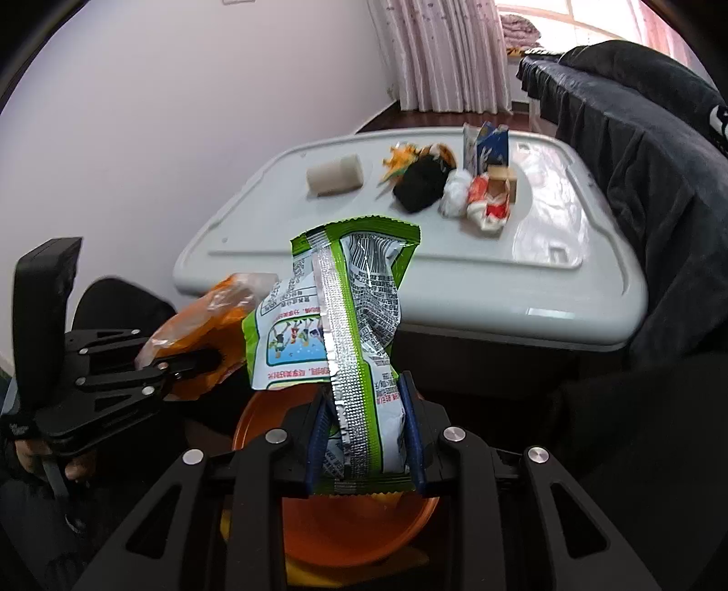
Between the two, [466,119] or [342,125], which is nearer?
[342,125]

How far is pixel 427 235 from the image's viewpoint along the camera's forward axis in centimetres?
28.4

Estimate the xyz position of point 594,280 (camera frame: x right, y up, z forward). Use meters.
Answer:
(0.216, 0.033, 0.198)

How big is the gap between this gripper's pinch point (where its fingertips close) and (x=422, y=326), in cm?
11.6

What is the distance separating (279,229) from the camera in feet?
1.202

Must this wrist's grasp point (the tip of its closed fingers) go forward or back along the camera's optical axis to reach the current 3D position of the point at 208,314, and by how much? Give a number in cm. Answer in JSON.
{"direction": "forward", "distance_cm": 2.3}

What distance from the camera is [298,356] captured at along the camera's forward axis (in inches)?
3.60

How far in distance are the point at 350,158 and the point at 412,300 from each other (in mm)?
257

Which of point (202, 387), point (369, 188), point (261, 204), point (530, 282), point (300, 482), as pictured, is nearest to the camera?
point (300, 482)

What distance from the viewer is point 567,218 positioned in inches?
9.91

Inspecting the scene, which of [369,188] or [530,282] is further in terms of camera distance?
[369,188]

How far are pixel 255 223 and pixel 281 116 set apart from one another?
0.775 m

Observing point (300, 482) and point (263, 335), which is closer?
point (300, 482)

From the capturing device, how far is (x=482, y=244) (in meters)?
0.258

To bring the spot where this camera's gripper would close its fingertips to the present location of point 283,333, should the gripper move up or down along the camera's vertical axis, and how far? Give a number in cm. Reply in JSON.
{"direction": "up", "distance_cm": 3.0}

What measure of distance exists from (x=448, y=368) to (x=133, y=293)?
1.515 ft

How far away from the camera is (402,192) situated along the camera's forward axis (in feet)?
1.008

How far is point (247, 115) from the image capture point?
703 millimetres

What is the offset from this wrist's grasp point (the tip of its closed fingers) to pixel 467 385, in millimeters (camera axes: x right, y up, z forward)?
(174, -84, 325)

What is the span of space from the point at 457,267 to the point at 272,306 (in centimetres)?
19.1

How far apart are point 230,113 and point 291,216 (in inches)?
25.62

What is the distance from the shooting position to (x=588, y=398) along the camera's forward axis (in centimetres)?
12.2

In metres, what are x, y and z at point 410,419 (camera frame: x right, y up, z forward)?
(0.014, -0.033, 0.084)

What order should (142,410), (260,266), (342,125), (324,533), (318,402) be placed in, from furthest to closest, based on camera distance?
(342,125)
(260,266)
(324,533)
(142,410)
(318,402)

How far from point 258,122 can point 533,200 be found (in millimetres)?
922

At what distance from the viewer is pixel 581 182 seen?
0.275 metres

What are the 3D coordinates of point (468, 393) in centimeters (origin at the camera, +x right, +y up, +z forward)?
(19.2, -14.4, 48.5)
